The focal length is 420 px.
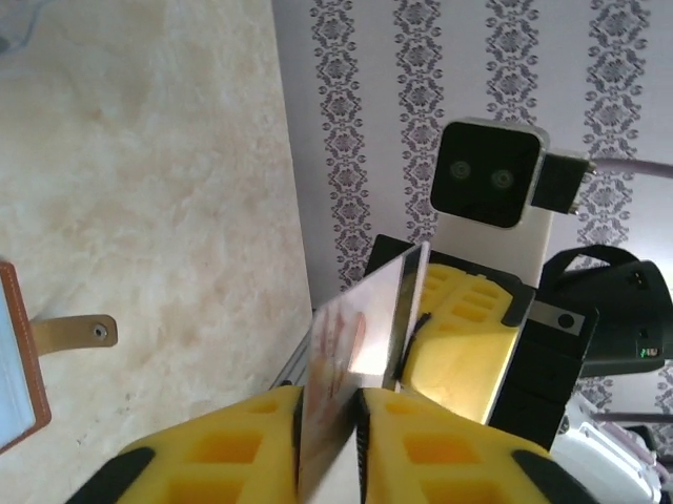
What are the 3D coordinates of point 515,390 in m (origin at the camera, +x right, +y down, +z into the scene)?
(0.079, 0.057, 0.175)

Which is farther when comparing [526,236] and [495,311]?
[526,236]

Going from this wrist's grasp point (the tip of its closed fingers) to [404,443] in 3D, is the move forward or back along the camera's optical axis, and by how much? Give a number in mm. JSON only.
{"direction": "back", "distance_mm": 27}

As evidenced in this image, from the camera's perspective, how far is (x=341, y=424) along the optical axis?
89 millimetres

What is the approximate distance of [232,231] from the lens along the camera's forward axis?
486 mm

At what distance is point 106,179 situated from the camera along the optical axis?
1.012ft

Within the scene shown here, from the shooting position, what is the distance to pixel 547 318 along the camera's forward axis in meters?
0.180

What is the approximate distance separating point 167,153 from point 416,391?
0.338m

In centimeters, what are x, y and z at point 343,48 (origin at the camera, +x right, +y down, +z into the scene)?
(2.2, -33.2, 66.1)

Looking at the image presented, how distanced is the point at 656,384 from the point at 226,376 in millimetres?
707

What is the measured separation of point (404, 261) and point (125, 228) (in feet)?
0.952

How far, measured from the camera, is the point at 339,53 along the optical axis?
66.4cm

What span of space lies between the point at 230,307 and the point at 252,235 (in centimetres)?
10.4

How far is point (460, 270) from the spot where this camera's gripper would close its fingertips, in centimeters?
9.3

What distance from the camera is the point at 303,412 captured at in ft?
0.249

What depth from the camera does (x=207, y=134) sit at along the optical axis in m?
0.439

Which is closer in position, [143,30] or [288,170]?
[143,30]

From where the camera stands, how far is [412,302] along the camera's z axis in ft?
0.360

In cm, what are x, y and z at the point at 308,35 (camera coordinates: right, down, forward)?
(-3.4, -35.8, 66.8)

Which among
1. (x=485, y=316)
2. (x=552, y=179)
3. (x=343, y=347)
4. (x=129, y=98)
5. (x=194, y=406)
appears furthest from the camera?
(x=194, y=406)

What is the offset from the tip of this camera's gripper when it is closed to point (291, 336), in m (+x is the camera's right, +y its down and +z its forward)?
(-0.060, 0.092, 0.554)

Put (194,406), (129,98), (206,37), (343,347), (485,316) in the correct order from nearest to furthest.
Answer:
(343,347) < (485,316) < (129,98) < (194,406) < (206,37)

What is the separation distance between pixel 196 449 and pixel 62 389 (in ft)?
0.863

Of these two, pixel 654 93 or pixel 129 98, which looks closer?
pixel 129 98

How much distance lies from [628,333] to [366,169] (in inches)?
20.94

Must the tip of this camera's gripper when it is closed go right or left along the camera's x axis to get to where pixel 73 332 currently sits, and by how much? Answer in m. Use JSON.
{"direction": "left", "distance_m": 0.160}

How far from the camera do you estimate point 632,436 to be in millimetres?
393
